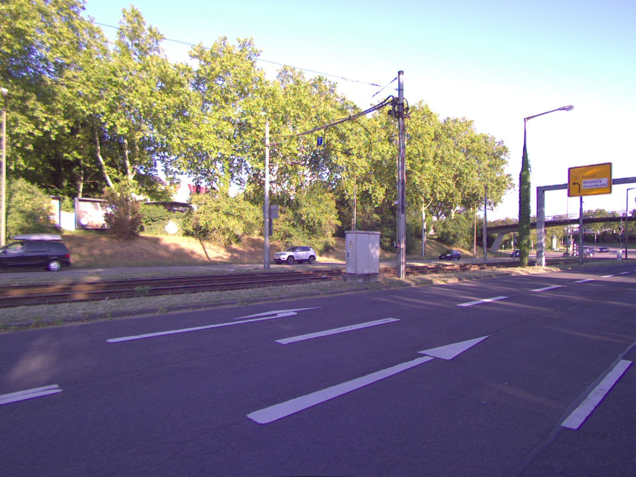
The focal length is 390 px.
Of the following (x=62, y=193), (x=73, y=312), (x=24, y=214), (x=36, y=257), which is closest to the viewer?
(x=73, y=312)

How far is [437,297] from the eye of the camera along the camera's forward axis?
1109 cm

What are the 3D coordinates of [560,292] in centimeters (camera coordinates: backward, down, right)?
(-1308, 173, 811)

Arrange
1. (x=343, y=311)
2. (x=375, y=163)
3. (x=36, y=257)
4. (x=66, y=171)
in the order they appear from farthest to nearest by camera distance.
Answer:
(x=375, y=163) → (x=66, y=171) → (x=36, y=257) → (x=343, y=311)

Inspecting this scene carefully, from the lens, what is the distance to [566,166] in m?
27.5

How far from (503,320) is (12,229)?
2945cm

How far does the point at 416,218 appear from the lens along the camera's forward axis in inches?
2993

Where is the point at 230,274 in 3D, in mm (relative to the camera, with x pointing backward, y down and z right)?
(-18421, 1654, -4137)

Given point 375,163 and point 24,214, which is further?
point 375,163

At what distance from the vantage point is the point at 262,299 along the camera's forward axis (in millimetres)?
9923

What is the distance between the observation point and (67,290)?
39.2 ft

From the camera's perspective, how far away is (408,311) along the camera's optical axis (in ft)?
28.5

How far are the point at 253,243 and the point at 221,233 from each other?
4.99 meters

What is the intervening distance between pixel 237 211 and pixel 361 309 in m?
31.6

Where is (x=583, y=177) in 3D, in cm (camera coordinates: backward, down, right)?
(-2675, -401, 1809)

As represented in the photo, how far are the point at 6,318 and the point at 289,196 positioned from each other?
1759 inches

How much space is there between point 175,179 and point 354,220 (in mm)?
25157

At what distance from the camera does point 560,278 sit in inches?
736

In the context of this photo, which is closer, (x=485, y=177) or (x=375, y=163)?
(x=375, y=163)

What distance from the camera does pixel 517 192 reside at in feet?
87.9

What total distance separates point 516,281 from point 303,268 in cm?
1056

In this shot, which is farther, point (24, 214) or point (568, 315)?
point (24, 214)

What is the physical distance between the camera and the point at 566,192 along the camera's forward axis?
27514 mm
